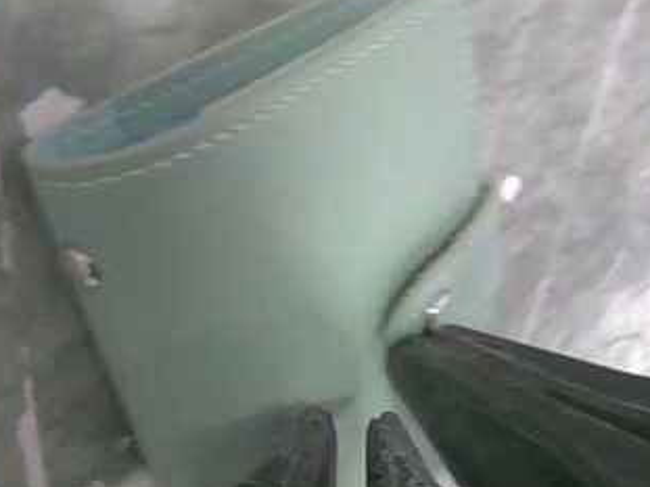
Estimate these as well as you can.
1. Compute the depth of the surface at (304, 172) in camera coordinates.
131 millimetres
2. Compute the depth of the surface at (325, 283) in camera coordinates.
140 millimetres
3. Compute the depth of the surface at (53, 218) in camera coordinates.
120 millimetres
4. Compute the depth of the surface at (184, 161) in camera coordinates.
118 millimetres
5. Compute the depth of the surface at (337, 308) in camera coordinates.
143 millimetres
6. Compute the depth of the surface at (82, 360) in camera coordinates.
137 millimetres
